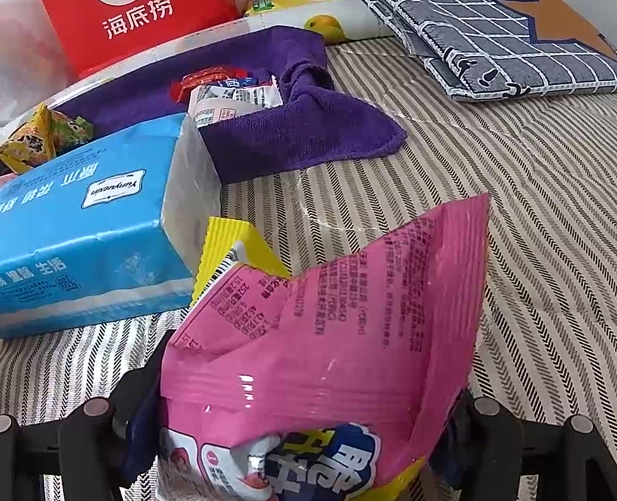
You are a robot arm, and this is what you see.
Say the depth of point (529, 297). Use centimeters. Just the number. 12.5
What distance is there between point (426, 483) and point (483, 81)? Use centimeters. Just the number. 23.2
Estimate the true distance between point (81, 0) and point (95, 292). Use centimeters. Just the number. 39.7
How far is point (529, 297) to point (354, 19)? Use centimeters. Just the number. 33.2
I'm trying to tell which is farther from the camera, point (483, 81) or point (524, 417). point (483, 81)
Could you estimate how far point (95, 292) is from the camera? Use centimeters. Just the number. 13.0
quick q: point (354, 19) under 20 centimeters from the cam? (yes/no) No
